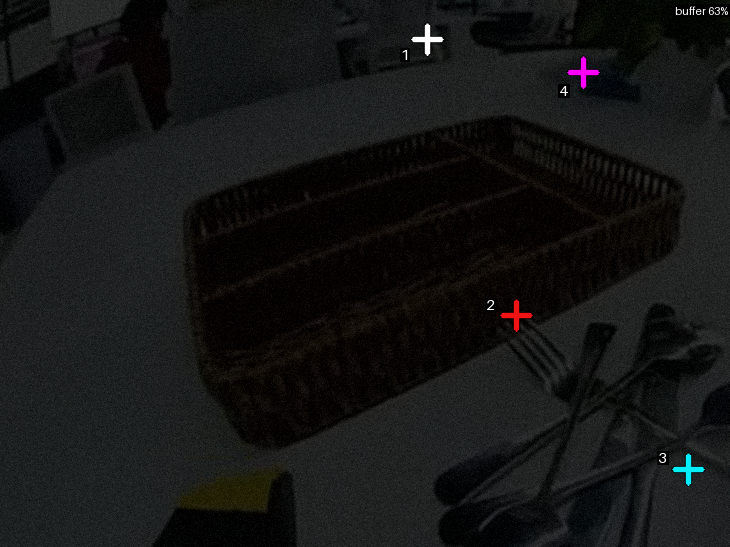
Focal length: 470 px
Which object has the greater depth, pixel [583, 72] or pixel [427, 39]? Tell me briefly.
Pixel [427, 39], by depth.

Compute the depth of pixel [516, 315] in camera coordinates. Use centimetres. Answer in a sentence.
It's roughly 26.6 cm from the lens.

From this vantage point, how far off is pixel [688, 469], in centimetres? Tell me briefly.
Estimated at 16.9 cm.

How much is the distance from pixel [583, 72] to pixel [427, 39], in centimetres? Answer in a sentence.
It's about 210.0 cm.

